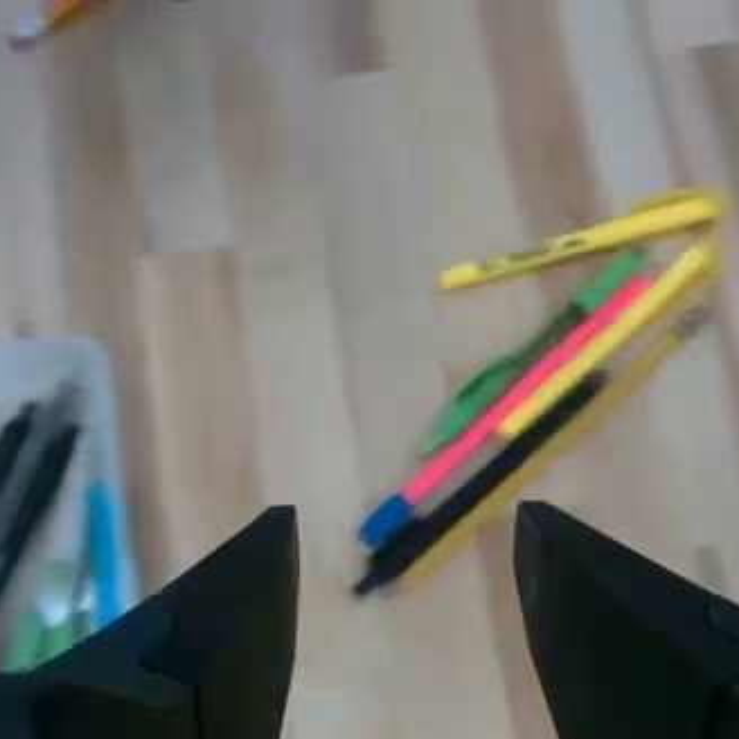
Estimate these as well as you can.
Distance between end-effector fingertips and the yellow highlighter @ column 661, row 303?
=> About 26.1 centimetres.
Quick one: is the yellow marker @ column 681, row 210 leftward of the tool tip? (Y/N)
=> N
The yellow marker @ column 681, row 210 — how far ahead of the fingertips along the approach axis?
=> About 24.7 centimetres.
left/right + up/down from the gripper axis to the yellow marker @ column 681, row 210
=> Right 14.2 centimetres and up 2.9 centimetres.
